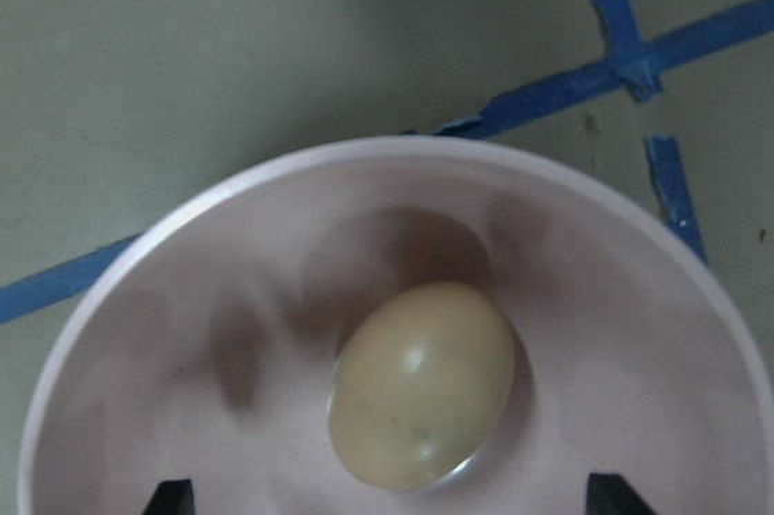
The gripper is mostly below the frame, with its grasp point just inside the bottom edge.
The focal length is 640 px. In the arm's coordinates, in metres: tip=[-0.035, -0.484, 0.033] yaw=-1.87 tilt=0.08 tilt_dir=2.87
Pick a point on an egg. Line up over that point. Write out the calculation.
Egg: pixel (425, 369)
Where the gripper would land: (384, 489)
Error right in the picture: about 0.009 m
Error up in the picture: about 0.033 m
Picture right, in the arm's axes = (cos(yaw), sin(yaw)) = (cos(-1.87), sin(-1.87)) = (-0.295, -0.956)
Picture up, in the arm's axes = (-sin(yaw), cos(yaw)) = (0.956, -0.295)
Move = error right * picture right + error up * picture up = 0.009 * (-0.295, -0.956) + 0.033 * (0.956, -0.295) = (0.029, -0.018) m
Target = tip + move = (-0.035, -0.484) + (0.029, -0.018) = (-0.006, -0.502) m
Distance to move = sqrt(0.029^2 + (-0.018)^2) = 0.034 m
Lined up before moving (within 0.02 m)? 0.034 >= 0.02, so no
